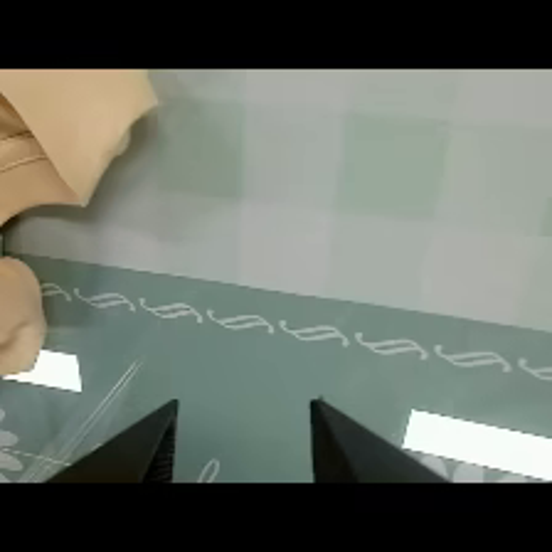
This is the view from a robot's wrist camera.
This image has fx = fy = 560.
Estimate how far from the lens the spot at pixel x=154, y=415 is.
The depth is 7.0 in.

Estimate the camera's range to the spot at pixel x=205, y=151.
Estimated at 9.6 in.

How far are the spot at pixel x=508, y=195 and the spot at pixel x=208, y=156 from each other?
My estimate is 4.8 in.

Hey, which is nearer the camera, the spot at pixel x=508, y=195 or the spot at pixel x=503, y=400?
The spot at pixel x=508, y=195.

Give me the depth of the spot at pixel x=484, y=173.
8.7 in from the camera.

